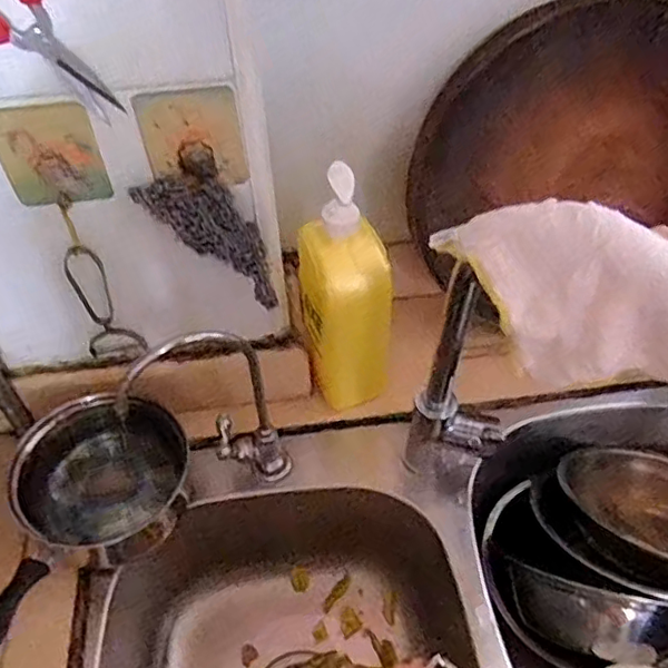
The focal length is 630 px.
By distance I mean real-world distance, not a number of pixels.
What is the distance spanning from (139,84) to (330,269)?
223 mm

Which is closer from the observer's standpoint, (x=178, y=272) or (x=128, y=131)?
(x=128, y=131)

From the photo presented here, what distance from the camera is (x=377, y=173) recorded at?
694mm

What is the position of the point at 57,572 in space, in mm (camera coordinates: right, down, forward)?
(-264, 228, 599)

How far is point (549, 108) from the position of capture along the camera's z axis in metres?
0.626

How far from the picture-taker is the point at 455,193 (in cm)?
67.6

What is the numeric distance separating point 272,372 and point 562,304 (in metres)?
0.356

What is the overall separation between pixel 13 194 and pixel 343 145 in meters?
0.334

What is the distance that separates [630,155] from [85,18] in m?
0.541

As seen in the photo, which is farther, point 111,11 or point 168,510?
point 168,510

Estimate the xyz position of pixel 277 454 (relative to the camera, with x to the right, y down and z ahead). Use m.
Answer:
(-0.060, 0.130, 0.674)

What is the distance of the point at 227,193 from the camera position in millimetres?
522

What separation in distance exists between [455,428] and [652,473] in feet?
0.934

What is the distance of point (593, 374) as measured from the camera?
437mm

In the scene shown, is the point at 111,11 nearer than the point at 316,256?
Yes

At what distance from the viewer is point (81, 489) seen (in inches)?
24.63

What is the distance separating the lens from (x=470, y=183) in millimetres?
668

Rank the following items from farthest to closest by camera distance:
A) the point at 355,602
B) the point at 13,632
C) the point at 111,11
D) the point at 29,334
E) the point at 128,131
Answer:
1. the point at 355,602
2. the point at 29,334
3. the point at 13,632
4. the point at 128,131
5. the point at 111,11

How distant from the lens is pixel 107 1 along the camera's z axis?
16.38 inches

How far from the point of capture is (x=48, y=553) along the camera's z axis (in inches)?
21.86

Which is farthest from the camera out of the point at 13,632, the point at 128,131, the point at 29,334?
the point at 29,334

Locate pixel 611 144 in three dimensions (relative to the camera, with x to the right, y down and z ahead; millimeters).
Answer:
(290, -198, 657)

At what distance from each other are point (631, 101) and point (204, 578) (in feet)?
2.277
